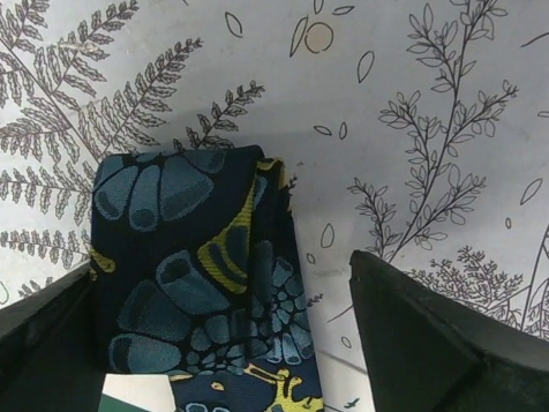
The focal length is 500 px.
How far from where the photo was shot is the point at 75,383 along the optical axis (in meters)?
0.104

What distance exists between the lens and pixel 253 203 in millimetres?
117

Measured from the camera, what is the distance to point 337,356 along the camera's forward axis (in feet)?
0.580

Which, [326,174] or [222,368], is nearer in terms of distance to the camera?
[222,368]

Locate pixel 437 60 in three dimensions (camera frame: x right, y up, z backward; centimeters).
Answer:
(4.1, 3.7, -12.9)

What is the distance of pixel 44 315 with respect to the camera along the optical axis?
0.299 ft

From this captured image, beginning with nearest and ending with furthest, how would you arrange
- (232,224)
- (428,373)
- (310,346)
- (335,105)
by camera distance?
(428,373)
(232,224)
(335,105)
(310,346)

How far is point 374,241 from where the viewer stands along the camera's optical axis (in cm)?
15.5

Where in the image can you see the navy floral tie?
[188,227]

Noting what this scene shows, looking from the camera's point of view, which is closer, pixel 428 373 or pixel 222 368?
pixel 428 373

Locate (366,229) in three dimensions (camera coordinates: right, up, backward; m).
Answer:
(0.027, -0.007, -0.153)

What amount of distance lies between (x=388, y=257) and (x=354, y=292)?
1.9 cm

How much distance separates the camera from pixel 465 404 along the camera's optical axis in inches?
3.00

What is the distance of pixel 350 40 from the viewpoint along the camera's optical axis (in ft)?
0.413

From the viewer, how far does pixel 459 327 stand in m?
0.090

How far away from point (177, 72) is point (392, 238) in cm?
8.0

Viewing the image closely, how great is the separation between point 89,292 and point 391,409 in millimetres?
73

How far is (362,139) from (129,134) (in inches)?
2.53
